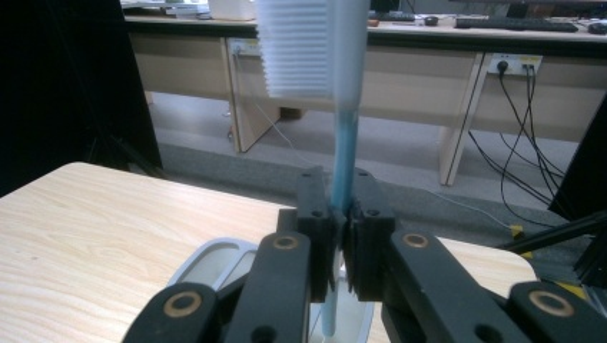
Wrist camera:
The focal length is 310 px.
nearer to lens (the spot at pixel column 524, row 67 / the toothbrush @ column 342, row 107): The toothbrush @ column 342, row 107
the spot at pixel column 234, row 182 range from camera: 5 feet
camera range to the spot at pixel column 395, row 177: 6 feet
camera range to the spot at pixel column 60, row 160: 4 feet
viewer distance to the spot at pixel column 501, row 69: 4 feet
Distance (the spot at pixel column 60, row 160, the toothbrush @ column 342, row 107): 5 feet
